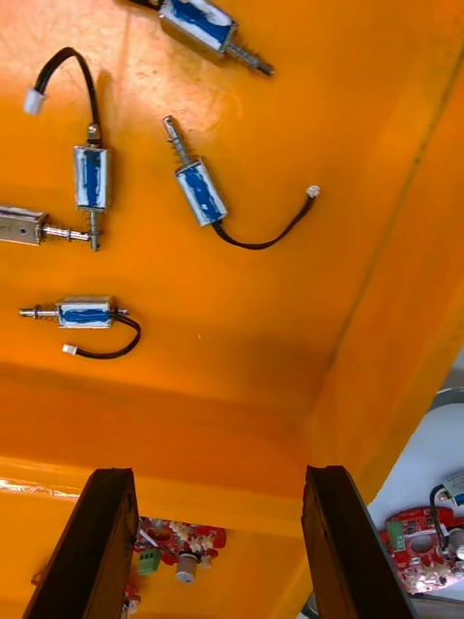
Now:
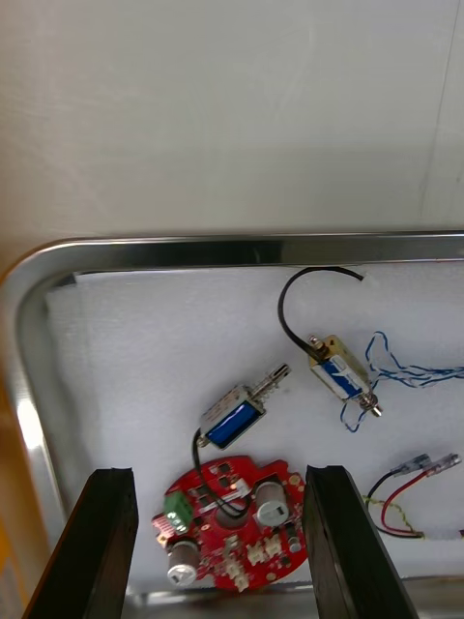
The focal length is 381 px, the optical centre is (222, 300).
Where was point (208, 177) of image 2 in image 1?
out of view
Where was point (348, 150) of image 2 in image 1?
out of view
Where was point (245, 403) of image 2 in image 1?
out of view
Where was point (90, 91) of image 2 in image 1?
out of view
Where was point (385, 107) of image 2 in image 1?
out of view
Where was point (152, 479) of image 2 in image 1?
[382, 509]
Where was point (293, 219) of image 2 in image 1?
out of view
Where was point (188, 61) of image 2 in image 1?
out of view
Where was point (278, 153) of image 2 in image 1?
out of view
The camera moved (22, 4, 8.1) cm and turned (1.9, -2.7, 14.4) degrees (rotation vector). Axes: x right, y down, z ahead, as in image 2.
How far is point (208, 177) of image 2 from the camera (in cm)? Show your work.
In image 1: out of view, so can't triangulate
Depth ≈ 15.3 cm
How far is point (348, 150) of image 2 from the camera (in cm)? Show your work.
In image 1: out of view, so can't triangulate
Depth ≈ 15.4 cm
